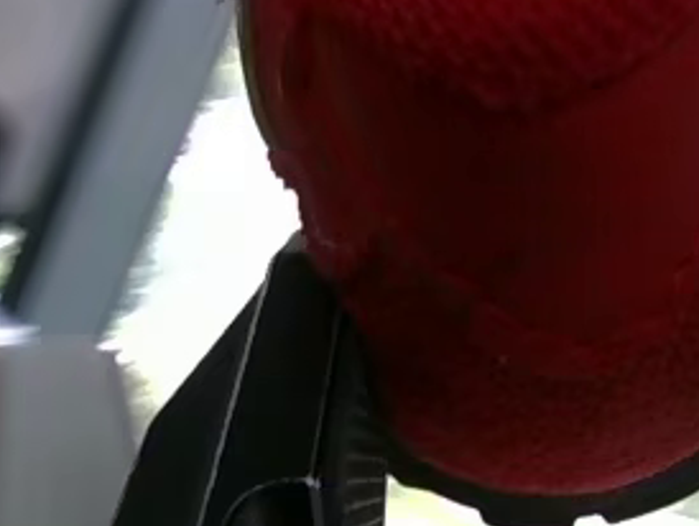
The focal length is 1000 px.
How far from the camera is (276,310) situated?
8.2cm

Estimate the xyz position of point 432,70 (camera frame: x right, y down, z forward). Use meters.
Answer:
(0.005, -0.012, 0.061)

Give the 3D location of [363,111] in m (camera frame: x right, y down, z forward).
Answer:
(0.001, -0.010, 0.067)

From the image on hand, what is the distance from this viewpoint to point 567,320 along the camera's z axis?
0.072 metres

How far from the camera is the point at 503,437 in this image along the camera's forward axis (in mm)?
82

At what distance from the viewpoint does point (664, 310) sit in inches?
2.82

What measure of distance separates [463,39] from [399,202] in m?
0.014

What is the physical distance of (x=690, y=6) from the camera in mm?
59

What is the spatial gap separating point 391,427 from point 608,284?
1.00 inches

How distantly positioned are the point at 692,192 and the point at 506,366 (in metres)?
0.020

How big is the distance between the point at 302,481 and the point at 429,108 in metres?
0.026

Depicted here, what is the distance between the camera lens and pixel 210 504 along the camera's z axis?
0.221 ft

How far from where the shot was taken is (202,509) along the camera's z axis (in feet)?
0.221

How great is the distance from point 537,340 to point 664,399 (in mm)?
14

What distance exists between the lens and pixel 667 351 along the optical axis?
75 mm

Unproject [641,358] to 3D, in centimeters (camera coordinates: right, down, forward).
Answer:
(2.2, 0.7, 7.5)

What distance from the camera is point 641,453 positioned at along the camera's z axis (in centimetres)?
8.2
